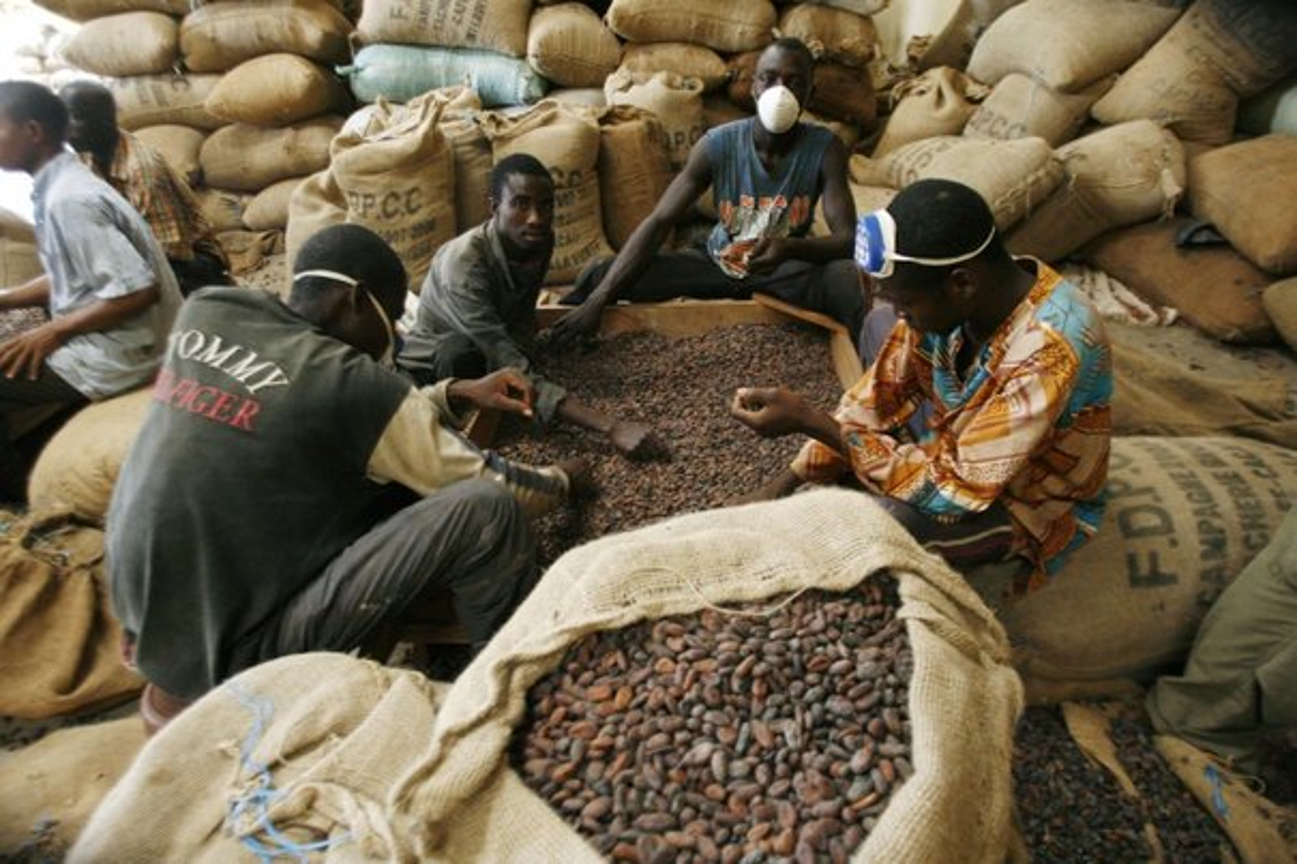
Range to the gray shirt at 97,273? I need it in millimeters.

2376 millimeters

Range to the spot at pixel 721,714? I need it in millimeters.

1259 millimeters

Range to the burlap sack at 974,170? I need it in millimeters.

3169 millimeters

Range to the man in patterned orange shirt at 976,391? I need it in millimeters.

1743 millimeters

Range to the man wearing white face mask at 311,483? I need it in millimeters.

1669 millimeters

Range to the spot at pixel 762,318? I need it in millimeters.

2844 millimeters

